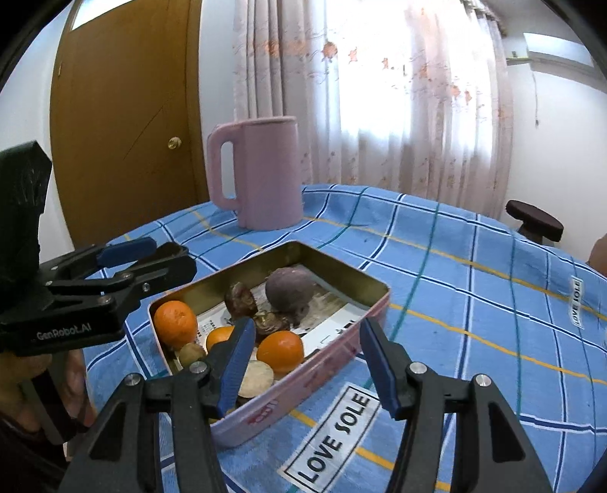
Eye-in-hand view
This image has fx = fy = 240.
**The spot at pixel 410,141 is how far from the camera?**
1.201 m

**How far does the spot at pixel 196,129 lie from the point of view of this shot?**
0.901 m

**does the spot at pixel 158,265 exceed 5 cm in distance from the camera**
Yep

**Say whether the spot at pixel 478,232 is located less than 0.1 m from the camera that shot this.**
Nope

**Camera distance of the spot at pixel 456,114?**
1.186 m

